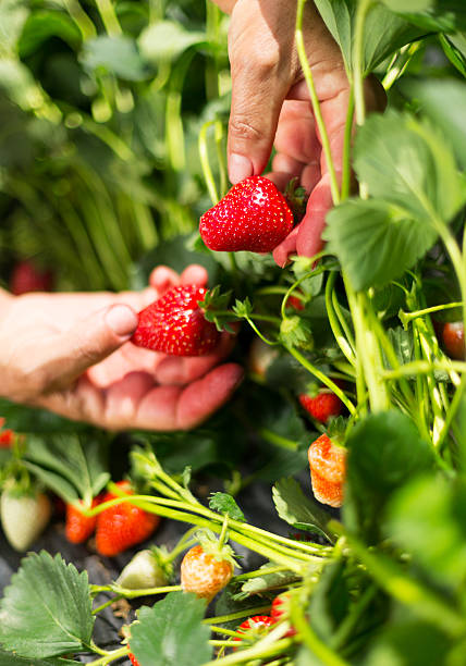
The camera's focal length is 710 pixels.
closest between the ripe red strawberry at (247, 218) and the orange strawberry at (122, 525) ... the ripe red strawberry
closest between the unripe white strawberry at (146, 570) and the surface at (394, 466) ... the surface at (394, 466)
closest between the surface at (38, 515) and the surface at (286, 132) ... the surface at (286, 132)
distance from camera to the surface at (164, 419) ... 0.431 m
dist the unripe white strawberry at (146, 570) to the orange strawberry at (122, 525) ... 0.043 m
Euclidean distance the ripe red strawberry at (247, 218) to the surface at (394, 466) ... 0.133 m
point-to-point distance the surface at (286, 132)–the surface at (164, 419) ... 0.181 m
